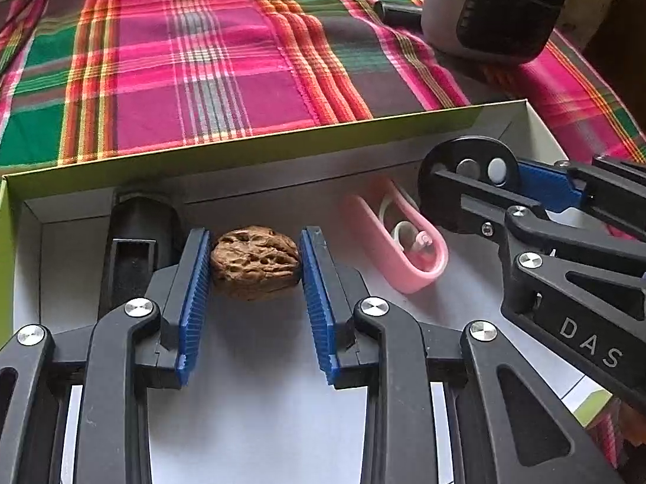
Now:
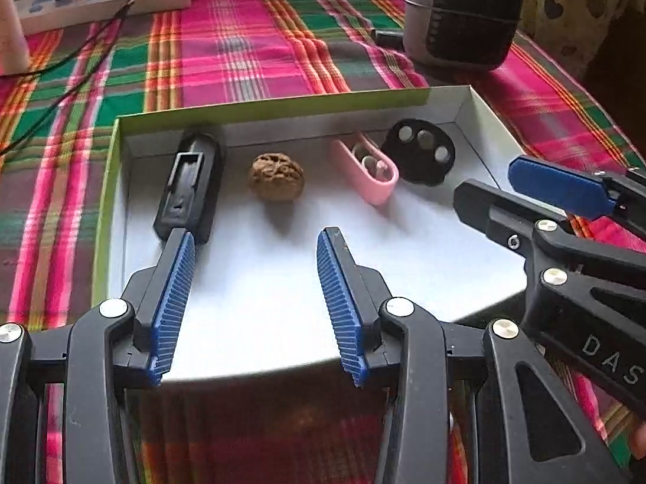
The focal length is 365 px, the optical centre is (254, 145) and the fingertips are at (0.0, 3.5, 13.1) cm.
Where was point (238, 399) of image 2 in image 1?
out of view
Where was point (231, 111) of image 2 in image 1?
[188, 158]
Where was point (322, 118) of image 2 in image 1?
[328, 158]
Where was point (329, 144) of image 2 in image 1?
[341, 200]
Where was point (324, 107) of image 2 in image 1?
[330, 141]
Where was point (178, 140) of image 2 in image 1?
[109, 203]
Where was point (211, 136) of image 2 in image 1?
[160, 199]
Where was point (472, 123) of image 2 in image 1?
[523, 144]
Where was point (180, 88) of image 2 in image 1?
[114, 96]
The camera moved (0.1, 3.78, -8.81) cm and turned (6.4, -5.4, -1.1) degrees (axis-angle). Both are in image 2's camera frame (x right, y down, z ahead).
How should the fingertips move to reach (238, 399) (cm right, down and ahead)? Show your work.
In image 1: out of view, so can't triangulate
Estimated depth ≈ 12.9 cm
Right of the camera ≈ -0.7 cm
Down from the camera ≈ 10.9 cm
From the fingertips = (right, down, depth) − fingertips = (-0.7, 10.9, 12.9) − (0.0, 3.5, 13.1) = (-0.7, 7.4, -0.2) cm
Between the fingers? no
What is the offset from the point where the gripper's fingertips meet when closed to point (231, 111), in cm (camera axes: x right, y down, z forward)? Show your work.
In image 1: (188, 158)
Lens distortion: small
Without the rotation = (188, 158) rotated by (-6.4, 5.4, 1.1) degrees = (222, 198)
Disparity in y = 198 − 111 = 87 px
Pixels from centre = 198 − 145 = 53 px
Depth = (focal length × move down − pixels from centre × move ahead) ÷ disparity = (365 × 3.78 − 53 × (-8.81)) ÷ 87 = (1379.7 − (-466.93)) ÷ 87 = 1846.63 ÷ 87 = 21.2 cm
Right of the camera = (x − centre x) × depth ÷ focal length = (231 − 254) × 21.2 ÷ 365 = -1.3 cm
Down from the camera = (y − centre y) × depth ÷ focal length = (111 − 145) × 21.2 ÷ 365 = -2.0 cm
From the fingertips = (right, down, depth) − fingertips = (-1.3, -2.0, 21.2) − (0.0, 3.5, 13.1) = (-1.3, -5.5, 8.1) cm
Between the fingers? no
